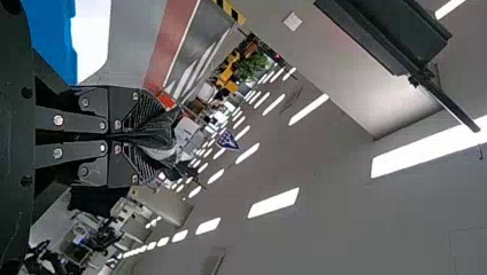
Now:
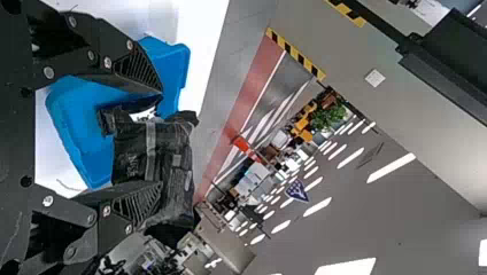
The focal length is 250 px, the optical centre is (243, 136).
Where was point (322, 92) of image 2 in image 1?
[244, 40]
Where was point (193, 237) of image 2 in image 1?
[127, 202]
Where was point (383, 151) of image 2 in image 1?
[301, 95]
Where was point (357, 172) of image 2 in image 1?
[280, 117]
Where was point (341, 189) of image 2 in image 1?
[267, 134]
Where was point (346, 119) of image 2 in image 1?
[268, 68]
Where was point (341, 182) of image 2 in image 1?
[267, 128]
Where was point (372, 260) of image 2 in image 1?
[296, 190]
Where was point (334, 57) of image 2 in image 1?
[254, 0]
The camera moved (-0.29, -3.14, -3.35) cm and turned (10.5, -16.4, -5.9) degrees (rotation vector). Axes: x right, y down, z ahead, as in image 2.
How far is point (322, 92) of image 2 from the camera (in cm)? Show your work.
Match in image 1: (244, 40)
Lens distortion: small
With the camera's turn undone = (244, 40) rotated by (-10.5, 16.4, 5.9) degrees = (323, 91)
Disparity in x = 323 - 322 = 1 px, too small to triangulate
Depth by eye: about 1027.9 cm
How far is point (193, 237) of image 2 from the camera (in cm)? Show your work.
Match in image 1: (127, 202)
Lens distortion: small
With the camera's turn undone = (127, 202) rotated by (-10.5, 16.4, 5.9) degrees = (193, 237)
Disparity in x = 193 - 193 = 0 px, too small to triangulate
Depth by eye: about 785.2 cm
